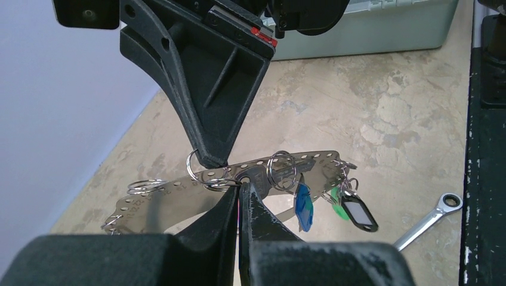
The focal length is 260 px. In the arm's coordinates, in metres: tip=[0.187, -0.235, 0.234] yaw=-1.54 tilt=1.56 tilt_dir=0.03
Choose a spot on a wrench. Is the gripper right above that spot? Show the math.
Wrench: pixel (450, 202)
Going straight down, the gripper lands at: (322, 277)
Error right in the picture ≈ 0.162 m
Error up in the picture ≈ 0.063 m
Picture right, in the arm's axes = (cos(yaw), sin(yaw)) = (cos(-1.54), sin(-1.54)) = (0.031, -1.000)
Picture up, in the arm's axes = (-sin(yaw), cos(yaw)) = (1.000, 0.031)
Move = error right * picture right + error up * picture up = 0.162 * (0.031, -1.000) + 0.063 * (1.000, 0.031) = (0.068, -0.160) m
New position = tip + move = (0.187, -0.235) + (0.068, -0.160) = (0.255, -0.395) m
Length of the move = sqrt(0.068^2 + (-0.160)^2) = 0.174 m
Lined up (within 0.02 m)? 0.174 >= 0.02, so no
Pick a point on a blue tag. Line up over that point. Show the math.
Blue tag: pixel (302, 199)
Going straight down, the gripper lands at: (322, 277)
Error right in the picture ≈ 0.023 m (measured in the arm's xy plane; from this camera angle, the point appears left of the landing spot)
Error up in the picture ≈ 0.012 m
Picture right, in the arm's axes = (cos(yaw), sin(yaw)) = (cos(-1.54), sin(-1.54)) = (0.031, -1.000)
Picture up, in the arm's axes = (-sin(yaw), cos(yaw)) = (1.000, 0.031)
Move = error right * picture right + error up * picture up = 0.023 * (0.031, -1.000) + 0.012 * (1.000, 0.031) = (0.013, -0.023) m
New position = tip + move = (0.187, -0.235) + (0.013, -0.023) = (0.200, -0.258) m
Length of the move = sqrt(0.013^2 + (-0.023)^2) = 0.026 m
Lined up already (within 0.02 m)? 0.026 >= 0.02, so no
